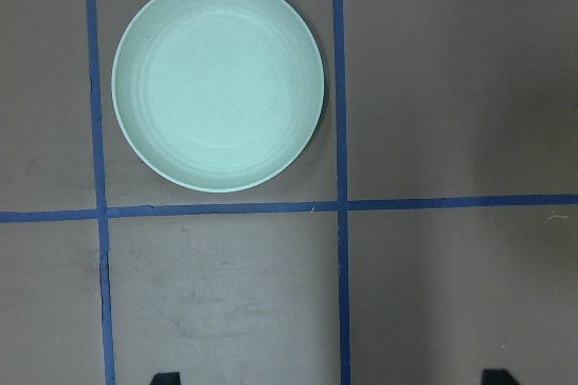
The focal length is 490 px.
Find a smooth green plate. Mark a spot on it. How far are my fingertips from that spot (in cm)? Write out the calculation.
Where the fingertips would meet: at (327, 382), depth: about 16.0 cm
Smooth green plate: at (219, 77), depth: about 48.1 cm
Ahead = object depth - fingertip depth = 48.1 - 16.0 = 32.1 cm
Right of the fingertips: about -8.2 cm
Down from the fingertips: about -18.3 cm
Distance = sqrt(ahead^2 + right^2 + down^2) = sqrt(32.1^2 + (-8.2)^2 + (-18.3)^2) = 37.8 cm
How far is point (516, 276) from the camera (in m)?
0.49
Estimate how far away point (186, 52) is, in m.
0.48
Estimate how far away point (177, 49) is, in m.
0.48
